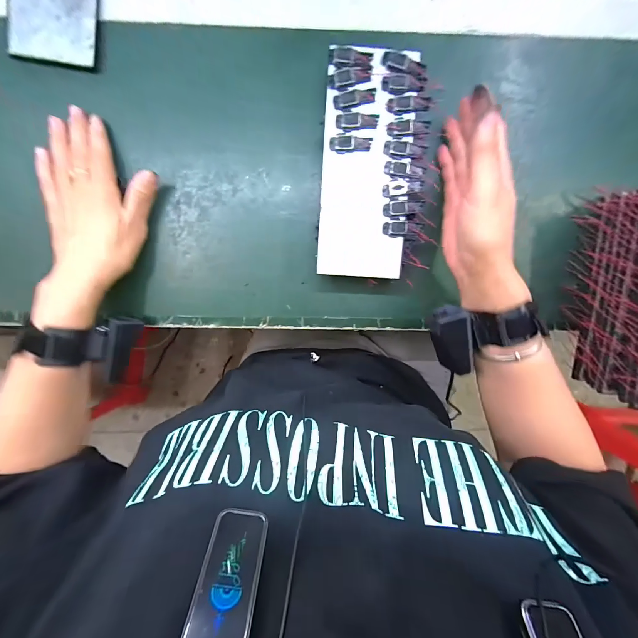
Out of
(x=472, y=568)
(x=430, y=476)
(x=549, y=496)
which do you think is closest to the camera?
(x=472, y=568)

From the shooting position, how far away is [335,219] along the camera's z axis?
292mm

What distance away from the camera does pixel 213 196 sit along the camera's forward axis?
32.2 cm

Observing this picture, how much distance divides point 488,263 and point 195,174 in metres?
0.296

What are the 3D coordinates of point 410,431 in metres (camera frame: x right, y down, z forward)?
(0.072, 0.089, 0.244)

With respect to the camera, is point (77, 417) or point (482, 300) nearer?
point (482, 300)

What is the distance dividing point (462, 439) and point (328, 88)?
32.0 centimetres

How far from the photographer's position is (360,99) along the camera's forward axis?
277mm

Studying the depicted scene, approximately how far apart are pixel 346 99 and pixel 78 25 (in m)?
0.265

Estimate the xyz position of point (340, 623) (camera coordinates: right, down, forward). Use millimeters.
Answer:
(9, 132, 133)

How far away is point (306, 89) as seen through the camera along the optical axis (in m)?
0.336

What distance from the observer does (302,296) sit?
33.9 centimetres

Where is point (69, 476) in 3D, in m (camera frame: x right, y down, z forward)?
(-0.195, 0.123, 0.240)

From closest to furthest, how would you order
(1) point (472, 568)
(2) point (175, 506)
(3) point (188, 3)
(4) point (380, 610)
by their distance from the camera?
(4) point (380, 610), (1) point (472, 568), (2) point (175, 506), (3) point (188, 3)

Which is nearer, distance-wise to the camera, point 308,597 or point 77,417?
point 308,597

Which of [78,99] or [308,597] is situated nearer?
[308,597]

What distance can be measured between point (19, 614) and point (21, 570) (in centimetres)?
2.9

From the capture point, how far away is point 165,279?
33.2cm

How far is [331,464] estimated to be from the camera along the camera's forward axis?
8.44 inches

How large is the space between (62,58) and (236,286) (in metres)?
0.265

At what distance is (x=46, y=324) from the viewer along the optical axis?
26.4 cm

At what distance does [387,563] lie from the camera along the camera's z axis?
0.158 meters

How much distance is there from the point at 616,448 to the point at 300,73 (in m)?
1.305
